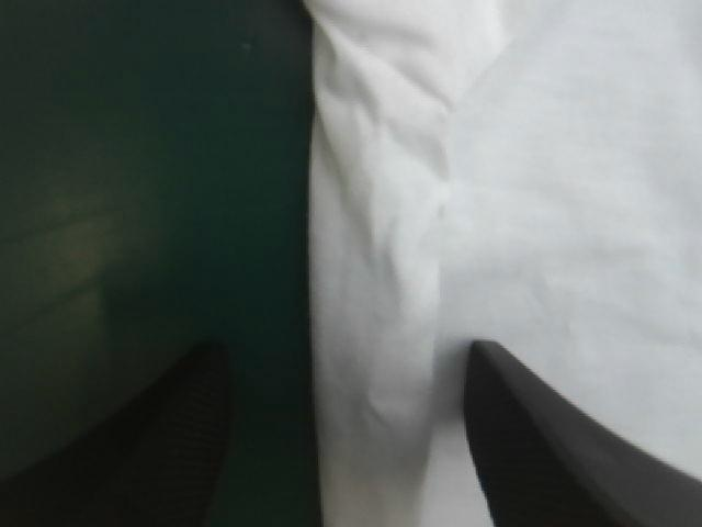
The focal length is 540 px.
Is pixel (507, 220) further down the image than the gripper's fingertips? No.
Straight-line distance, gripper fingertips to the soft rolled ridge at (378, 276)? I'd put it at 2.6 cm.
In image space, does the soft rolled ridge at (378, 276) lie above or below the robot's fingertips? The soft rolled ridge at (378, 276) appears above the robot's fingertips in the image.
